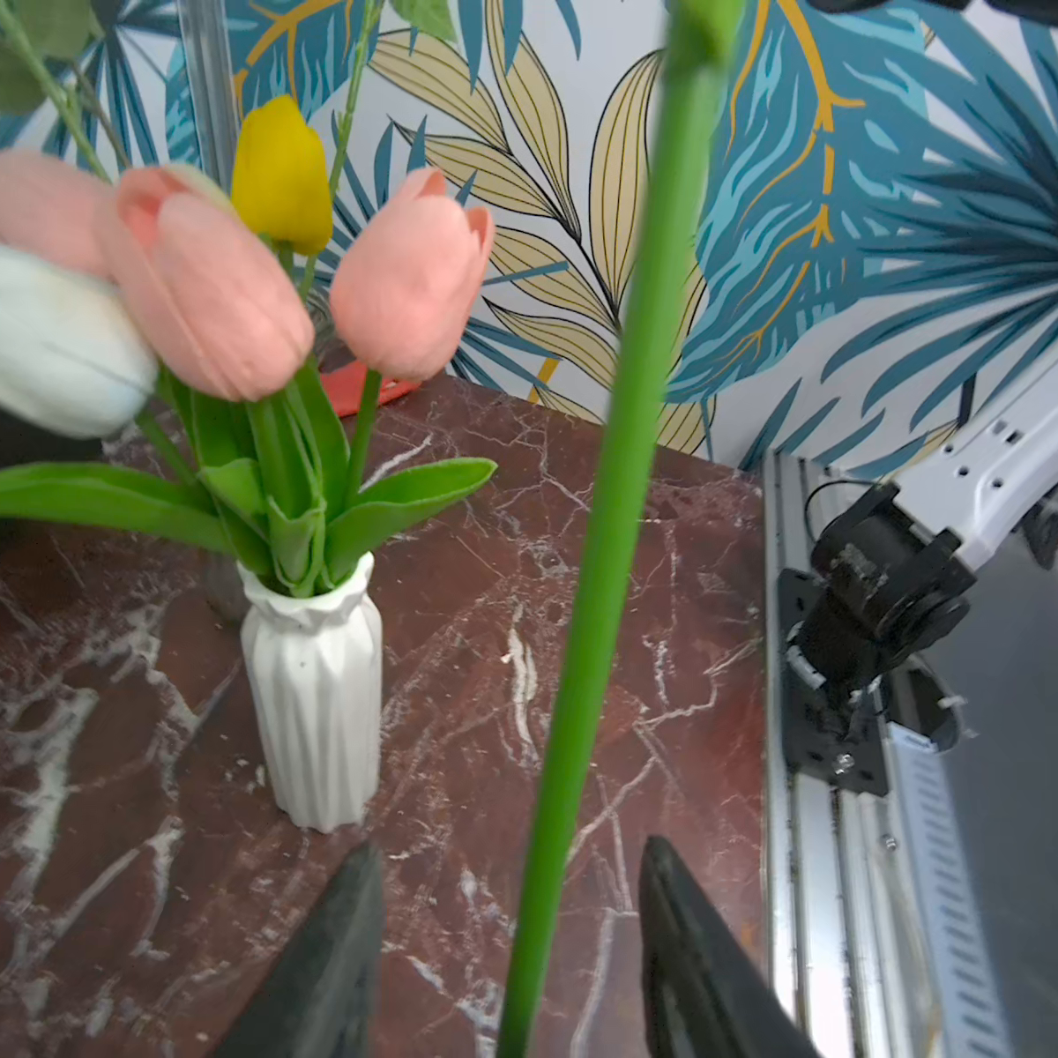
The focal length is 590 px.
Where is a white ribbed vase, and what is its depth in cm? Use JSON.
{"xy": [316, 695], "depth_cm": 25.7}
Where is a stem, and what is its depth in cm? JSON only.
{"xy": [614, 458], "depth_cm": 5.9}
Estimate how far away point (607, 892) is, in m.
0.35
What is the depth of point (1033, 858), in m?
0.40
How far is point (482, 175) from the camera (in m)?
0.66
